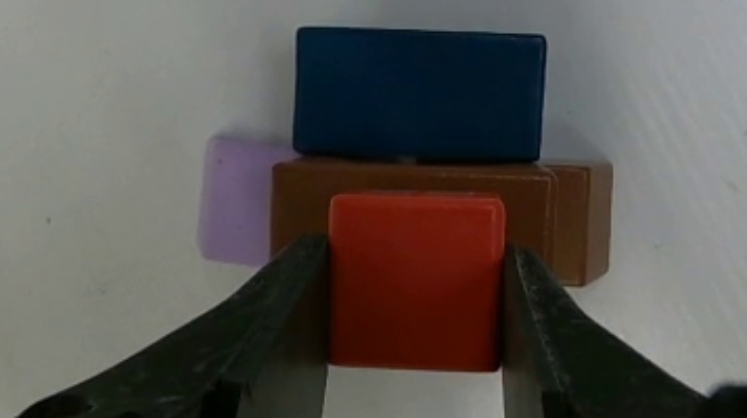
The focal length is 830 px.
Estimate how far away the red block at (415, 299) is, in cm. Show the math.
True size ≈ 3.0 cm
Endpoints: (414, 368), (418, 192)
Size in pixels = √((418 − 414)² + (368 − 192)²) = 176 px
Depth = focal length × true size / size in pixels = 830 × 3.0 / 176 = 14.1 cm
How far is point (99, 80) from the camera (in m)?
0.23
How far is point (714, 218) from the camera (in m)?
0.22
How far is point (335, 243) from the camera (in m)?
0.14
